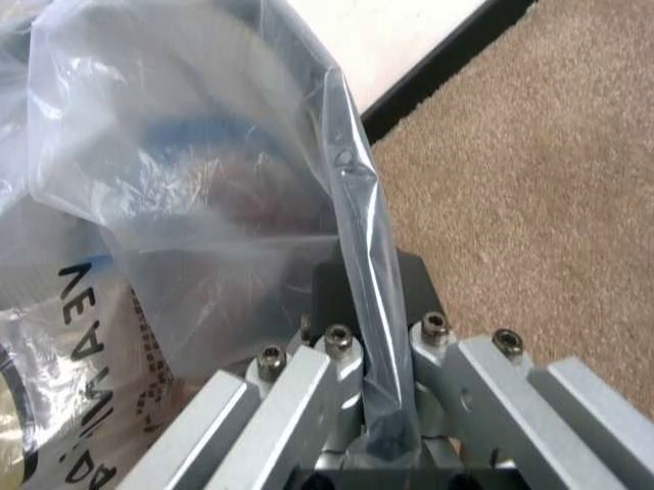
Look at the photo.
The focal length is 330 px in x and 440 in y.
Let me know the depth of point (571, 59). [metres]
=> 0.425m
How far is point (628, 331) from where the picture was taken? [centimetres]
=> 30.3cm
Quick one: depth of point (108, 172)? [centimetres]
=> 14.7cm
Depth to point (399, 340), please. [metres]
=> 0.091m
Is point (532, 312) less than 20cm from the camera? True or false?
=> false
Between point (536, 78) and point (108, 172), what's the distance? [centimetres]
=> 50.0cm
